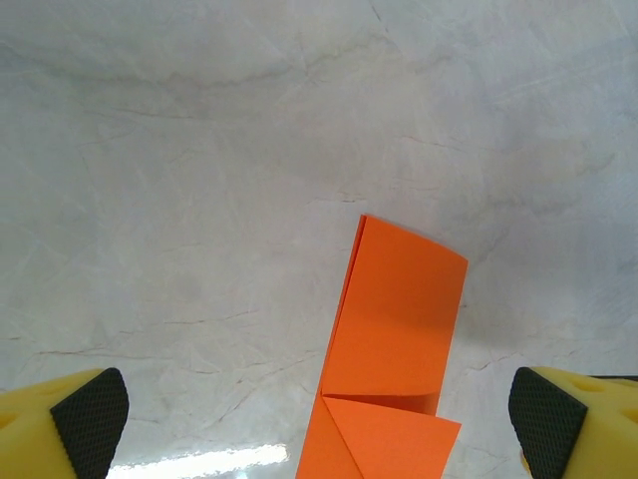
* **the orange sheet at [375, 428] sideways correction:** 1.4 inches right
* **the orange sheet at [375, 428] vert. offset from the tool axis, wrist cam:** 5.1 inches down
